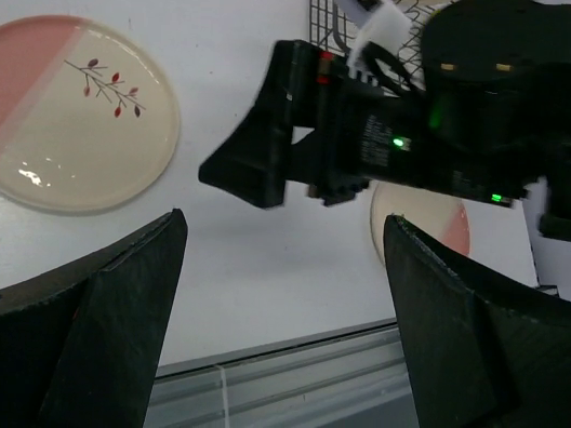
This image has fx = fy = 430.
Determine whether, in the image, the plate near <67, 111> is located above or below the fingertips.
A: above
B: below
A
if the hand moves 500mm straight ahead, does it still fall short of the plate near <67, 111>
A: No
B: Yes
A
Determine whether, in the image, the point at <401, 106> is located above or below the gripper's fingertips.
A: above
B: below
A
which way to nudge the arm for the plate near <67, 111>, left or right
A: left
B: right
A
